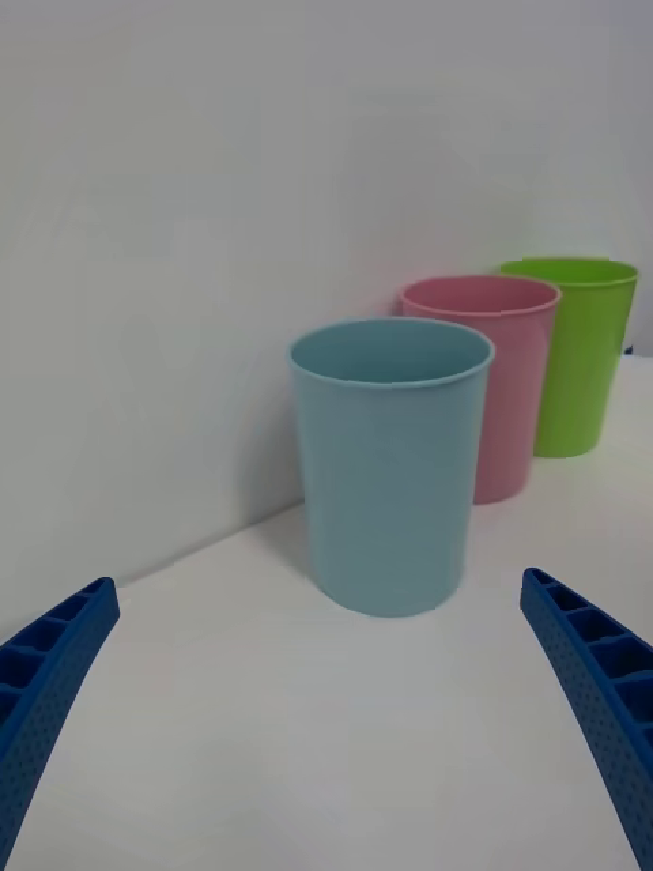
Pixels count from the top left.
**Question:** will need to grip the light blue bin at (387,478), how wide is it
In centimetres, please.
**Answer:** 14.4 centimetres or so.

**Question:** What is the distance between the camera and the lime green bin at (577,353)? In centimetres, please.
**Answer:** It's roughly 60.8 centimetres from the lens.

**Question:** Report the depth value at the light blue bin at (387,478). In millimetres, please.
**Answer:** Approximately 394 millimetres.

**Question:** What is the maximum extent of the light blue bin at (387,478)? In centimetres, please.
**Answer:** About 26.9 centimetres, I think.

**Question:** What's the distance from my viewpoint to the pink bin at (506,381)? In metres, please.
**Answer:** It's roughly 0.533 metres from the lens.

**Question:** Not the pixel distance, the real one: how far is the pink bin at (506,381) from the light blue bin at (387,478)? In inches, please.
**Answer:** The distance is about 8.4 inches.

